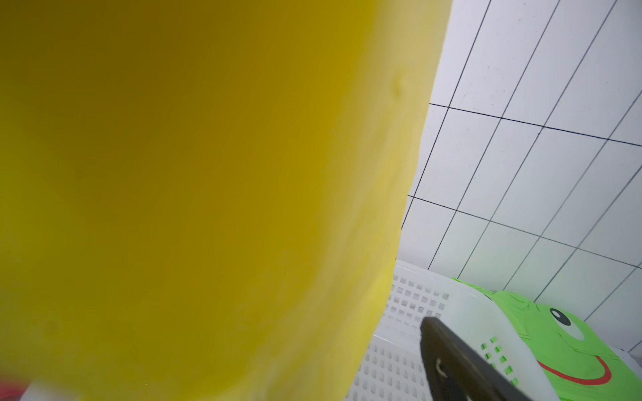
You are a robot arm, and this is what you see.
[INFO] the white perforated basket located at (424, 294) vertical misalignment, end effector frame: 15 cm down
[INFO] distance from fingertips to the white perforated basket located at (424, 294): 26 cm
